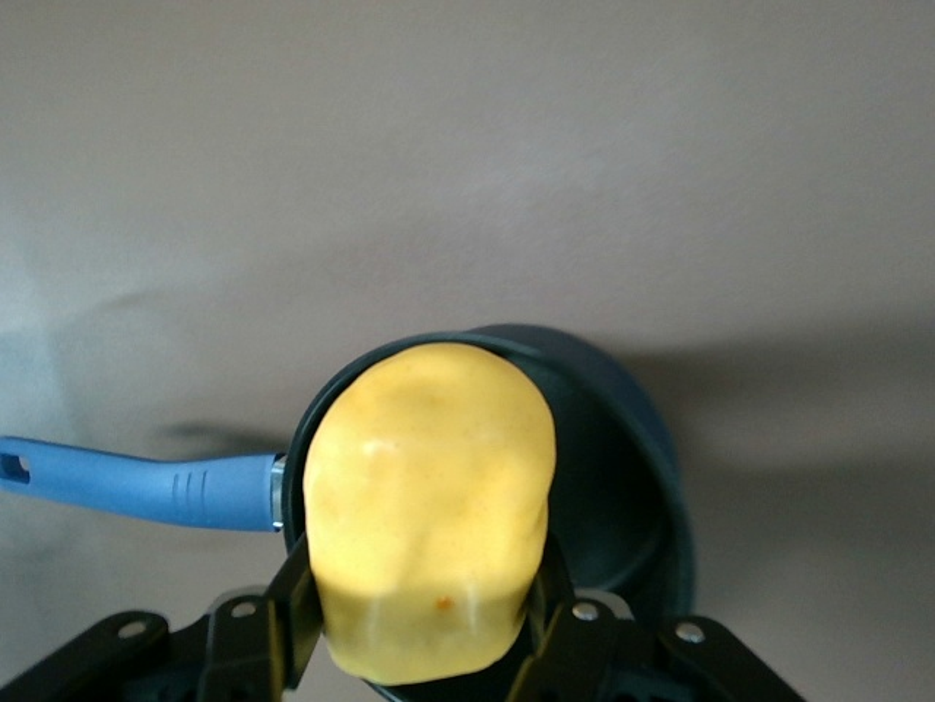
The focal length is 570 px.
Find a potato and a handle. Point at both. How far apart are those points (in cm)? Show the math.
Potato: pixel (430, 464), depth ≈ 12.2 cm
Handle: pixel (215, 493), depth ≈ 25.7 cm
Offset in the image plane ≈ 11.5 cm
Depth offset = 25.7 - 12.2 = 13.5 cm
Total distance = √(offset in the image plane² + depth offset²) = √(11.5² + 13.5²) = 17.7 cm
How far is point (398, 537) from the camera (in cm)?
12.3
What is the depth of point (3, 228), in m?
0.40
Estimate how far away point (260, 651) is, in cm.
10.1
